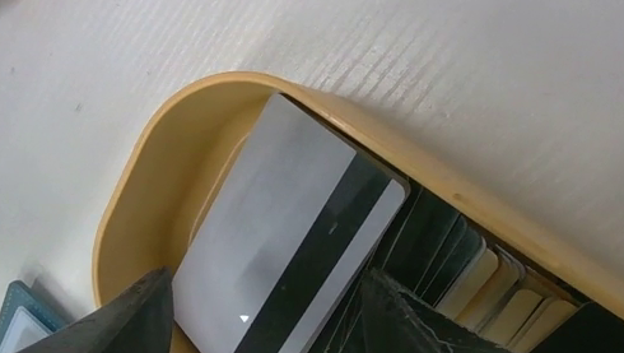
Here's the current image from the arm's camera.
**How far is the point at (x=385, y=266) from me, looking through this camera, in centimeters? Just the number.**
14.9

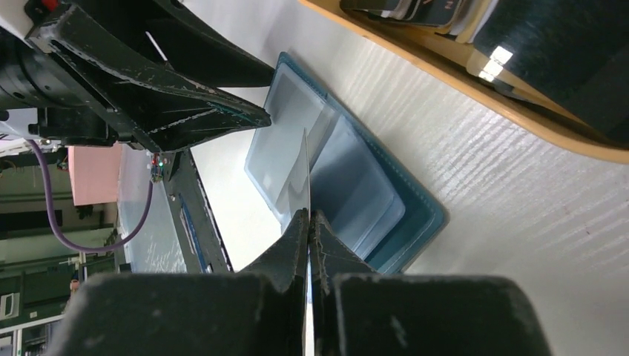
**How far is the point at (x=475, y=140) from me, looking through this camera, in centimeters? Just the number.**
12.9

